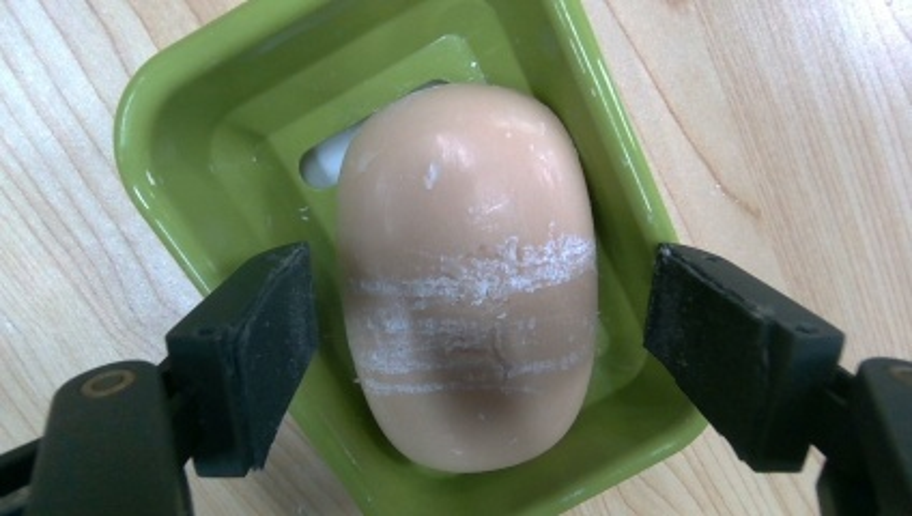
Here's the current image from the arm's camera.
the soap bar at x=467, y=241 z-depth (meters)	0.081
the soap bar at x=467, y=241 width across (meters)	0.048
the soap bar at x=467, y=241 long side (meters)	0.076
